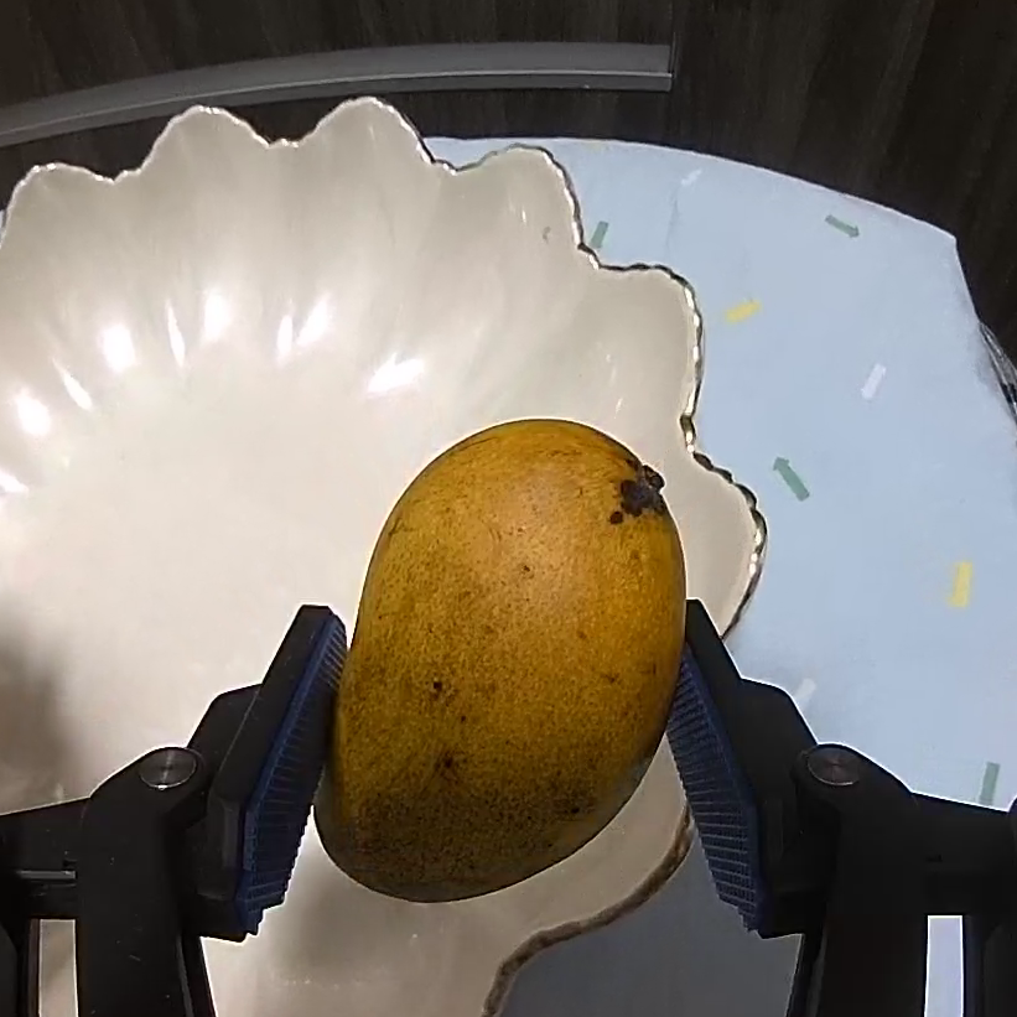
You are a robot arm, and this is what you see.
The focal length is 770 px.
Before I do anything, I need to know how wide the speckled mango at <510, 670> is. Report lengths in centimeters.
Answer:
4.4 centimeters.
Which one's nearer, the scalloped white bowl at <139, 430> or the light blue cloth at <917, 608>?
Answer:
The light blue cloth.
